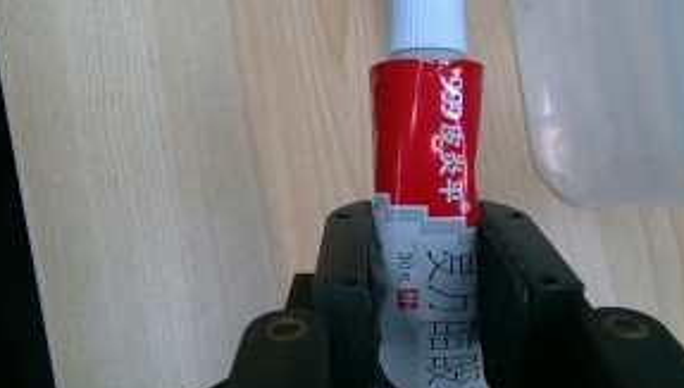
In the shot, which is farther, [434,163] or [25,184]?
[25,184]

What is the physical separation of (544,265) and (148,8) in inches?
7.00

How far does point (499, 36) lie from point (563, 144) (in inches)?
1.99

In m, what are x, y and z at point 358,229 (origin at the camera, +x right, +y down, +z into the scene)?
(0.003, 0.006, 0.093)

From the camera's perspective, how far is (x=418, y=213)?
0.299 feet

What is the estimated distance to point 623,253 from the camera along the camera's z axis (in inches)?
8.04

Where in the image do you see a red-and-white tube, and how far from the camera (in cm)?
(425,136), 9.1 cm

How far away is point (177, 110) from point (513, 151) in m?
0.130

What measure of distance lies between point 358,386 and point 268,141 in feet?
0.441

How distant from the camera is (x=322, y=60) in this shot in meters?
0.201

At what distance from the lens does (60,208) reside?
193 mm

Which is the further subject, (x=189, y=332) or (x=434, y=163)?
(x=189, y=332)

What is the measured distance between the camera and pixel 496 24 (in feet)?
0.676

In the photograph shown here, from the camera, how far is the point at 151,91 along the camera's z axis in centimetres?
19.7

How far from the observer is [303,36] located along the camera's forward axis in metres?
0.201

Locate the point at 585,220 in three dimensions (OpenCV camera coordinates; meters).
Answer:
(0.099, 0.011, 0.204)

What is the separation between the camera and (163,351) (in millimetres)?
192
